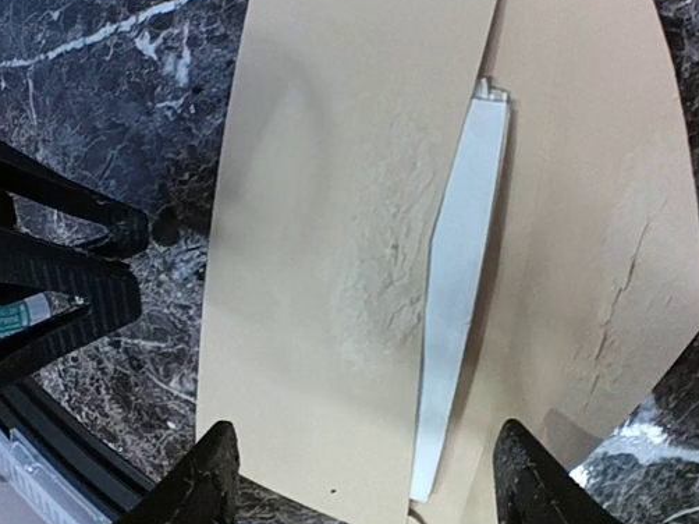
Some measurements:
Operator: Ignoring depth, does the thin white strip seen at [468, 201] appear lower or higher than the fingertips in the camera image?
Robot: Higher.
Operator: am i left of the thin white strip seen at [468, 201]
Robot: Yes.
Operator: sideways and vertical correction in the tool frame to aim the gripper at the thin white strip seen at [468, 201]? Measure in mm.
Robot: 28 millimeters to the right, 32 millimeters up.
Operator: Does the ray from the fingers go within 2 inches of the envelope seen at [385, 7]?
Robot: No.
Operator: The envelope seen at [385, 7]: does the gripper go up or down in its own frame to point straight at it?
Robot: Up.
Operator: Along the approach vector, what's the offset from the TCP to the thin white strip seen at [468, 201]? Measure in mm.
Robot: 54 millimeters.
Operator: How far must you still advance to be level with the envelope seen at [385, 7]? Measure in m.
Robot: 0.093 meters.
